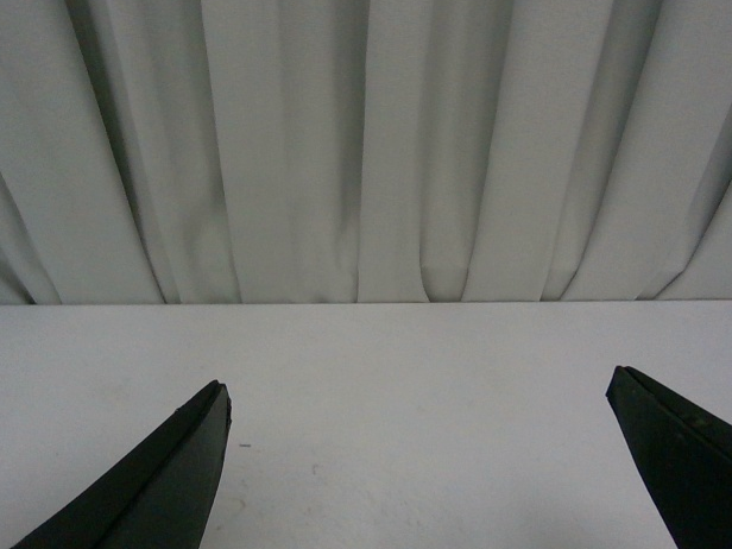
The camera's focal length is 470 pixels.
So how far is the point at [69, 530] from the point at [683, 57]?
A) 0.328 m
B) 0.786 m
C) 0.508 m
C
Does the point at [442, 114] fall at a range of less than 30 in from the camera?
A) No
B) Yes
B
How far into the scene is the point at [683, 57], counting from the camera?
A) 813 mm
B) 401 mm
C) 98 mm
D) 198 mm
B
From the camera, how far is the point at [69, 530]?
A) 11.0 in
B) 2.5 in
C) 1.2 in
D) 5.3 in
B
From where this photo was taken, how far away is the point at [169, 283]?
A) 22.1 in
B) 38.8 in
A
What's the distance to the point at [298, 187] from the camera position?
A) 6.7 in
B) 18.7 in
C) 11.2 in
B
